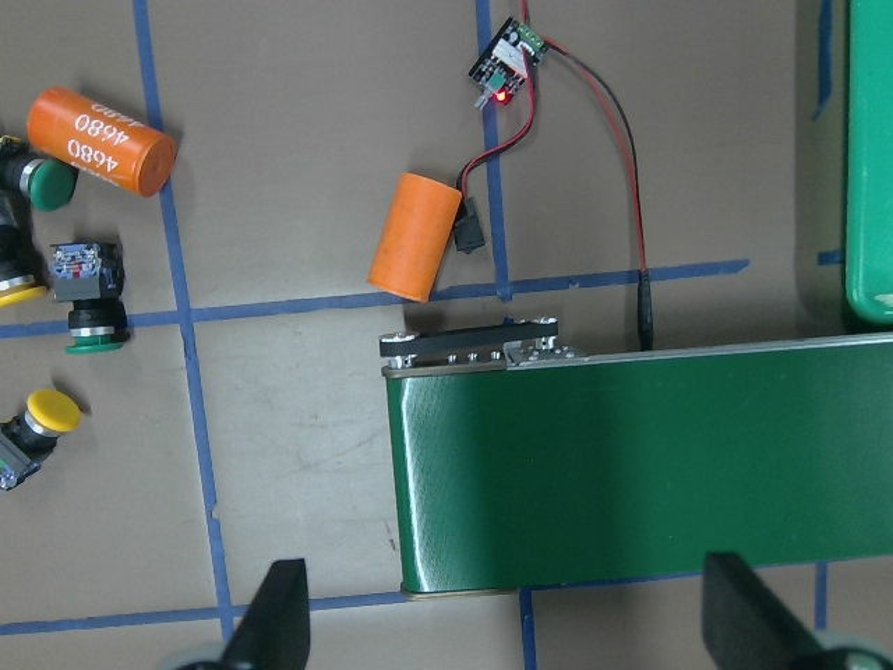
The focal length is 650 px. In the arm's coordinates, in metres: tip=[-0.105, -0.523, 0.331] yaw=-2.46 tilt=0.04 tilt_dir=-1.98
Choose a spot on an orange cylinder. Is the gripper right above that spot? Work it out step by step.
Orange cylinder: at (73, 129)
Going straight down, the gripper lands at: (459, 388)
Offset right in the picture ≈ -0.248 m
Offset up in the picture ≈ 0.174 m
Picture right, in the arm's axes = (cos(yaw), sin(yaw)) = (cos(-2.46), sin(-2.46)) = (-0.777, -0.630)
Picture up, in the arm's axes = (-sin(yaw), cos(yaw)) = (0.630, -0.777)
Move = offset right * picture right + offset up * picture up = -0.248 * (-0.777, -0.630) + 0.174 * (0.630, -0.777) = (0.302, 0.021) m
Goal = tip + move = (-0.105, -0.523) + (0.302, 0.021) = (0.197, -0.502) m
Length of the move = sqrt(0.302^2 + 0.021^2) = 0.303 m
Lined up (within 0.02 m)? 0.303 >= 0.02, so no
